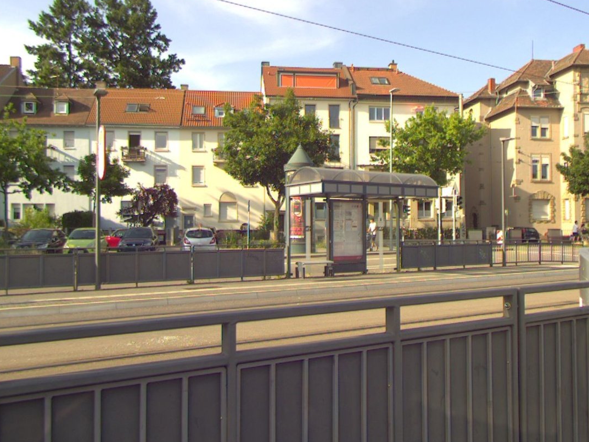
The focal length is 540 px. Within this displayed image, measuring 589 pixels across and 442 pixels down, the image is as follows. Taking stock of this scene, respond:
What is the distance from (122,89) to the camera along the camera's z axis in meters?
50.8

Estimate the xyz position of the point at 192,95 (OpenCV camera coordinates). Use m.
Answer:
(-9.72, -11.46, 51.11)

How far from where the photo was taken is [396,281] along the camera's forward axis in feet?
45.5

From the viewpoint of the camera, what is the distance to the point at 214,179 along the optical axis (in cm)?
4820

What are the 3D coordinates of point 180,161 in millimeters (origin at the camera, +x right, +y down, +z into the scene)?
(-10107, -5134, 47862)

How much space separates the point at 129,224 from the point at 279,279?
36.9 m

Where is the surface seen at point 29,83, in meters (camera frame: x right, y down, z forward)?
(-29.23, -14.53, 58.91)

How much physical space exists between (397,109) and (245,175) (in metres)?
18.4

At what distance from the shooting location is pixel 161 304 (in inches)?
407

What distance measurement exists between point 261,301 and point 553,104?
49.6 meters

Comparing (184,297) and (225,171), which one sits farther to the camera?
(225,171)

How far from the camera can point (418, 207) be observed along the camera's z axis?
48832 mm

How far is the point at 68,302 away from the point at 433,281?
8871mm

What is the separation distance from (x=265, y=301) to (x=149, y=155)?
39237 mm

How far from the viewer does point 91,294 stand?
10.6 metres

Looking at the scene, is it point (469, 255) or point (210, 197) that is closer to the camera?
point (469, 255)

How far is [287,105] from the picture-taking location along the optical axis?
39.5 metres

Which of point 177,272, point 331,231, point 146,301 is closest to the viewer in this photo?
point 146,301

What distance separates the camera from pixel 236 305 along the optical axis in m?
10.3

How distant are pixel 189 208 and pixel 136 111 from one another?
961cm

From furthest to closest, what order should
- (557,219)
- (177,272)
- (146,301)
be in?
(557,219) > (177,272) > (146,301)

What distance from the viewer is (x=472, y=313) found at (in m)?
9.30

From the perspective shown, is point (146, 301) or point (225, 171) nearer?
point (146, 301)
